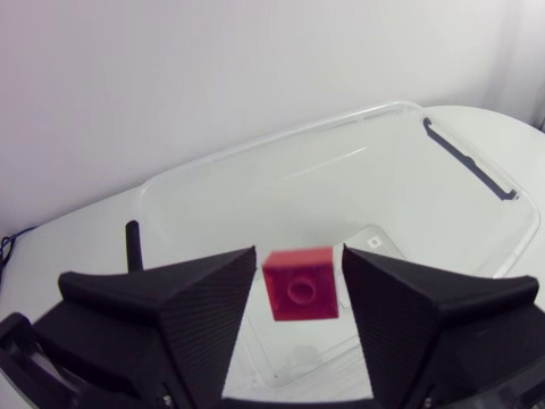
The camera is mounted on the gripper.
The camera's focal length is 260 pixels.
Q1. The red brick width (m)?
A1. 0.026 m

